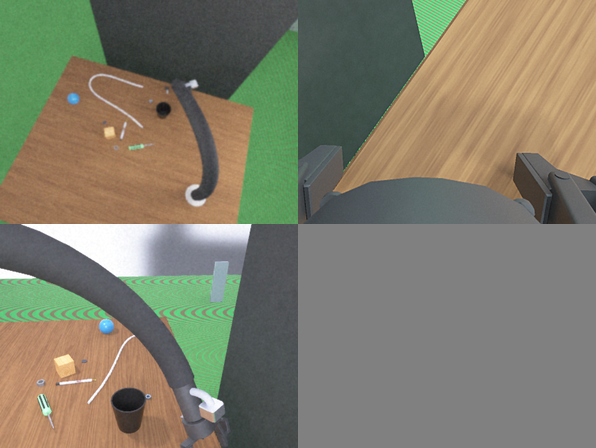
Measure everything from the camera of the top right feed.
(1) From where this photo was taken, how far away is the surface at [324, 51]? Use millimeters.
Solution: 555 millimeters
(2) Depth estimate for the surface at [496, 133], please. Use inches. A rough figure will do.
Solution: 5 inches
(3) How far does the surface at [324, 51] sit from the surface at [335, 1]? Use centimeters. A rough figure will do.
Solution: 11 centimeters
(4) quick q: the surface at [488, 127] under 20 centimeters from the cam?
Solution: yes
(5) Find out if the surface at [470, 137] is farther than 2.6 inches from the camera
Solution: yes
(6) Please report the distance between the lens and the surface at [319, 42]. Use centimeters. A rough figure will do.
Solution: 53 centimeters
